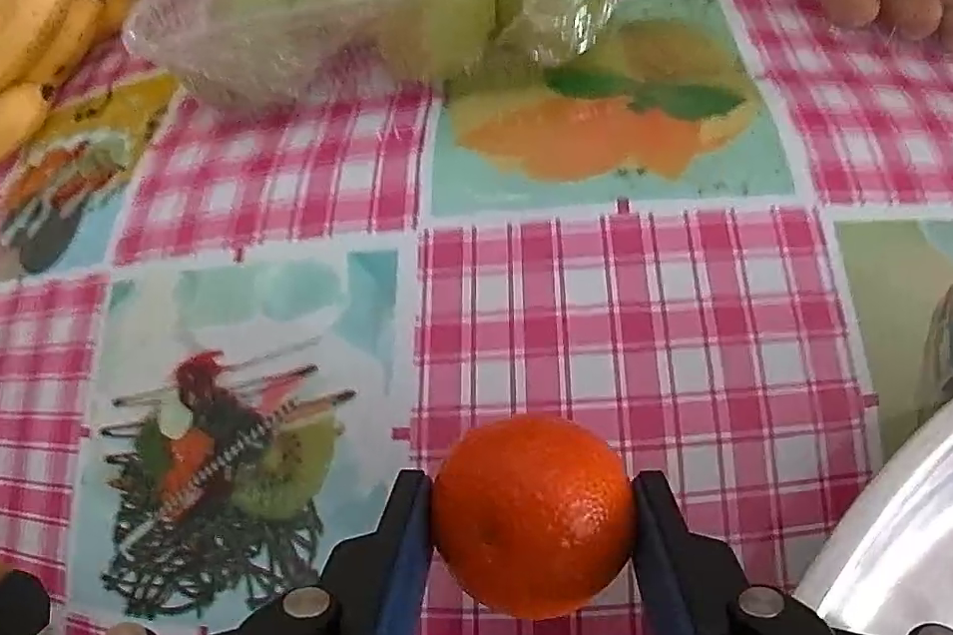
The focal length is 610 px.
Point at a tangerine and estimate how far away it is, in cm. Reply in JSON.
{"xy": [530, 493], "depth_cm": 10.0}
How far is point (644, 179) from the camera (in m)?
0.180
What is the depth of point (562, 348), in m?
0.163
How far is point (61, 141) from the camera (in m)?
0.237
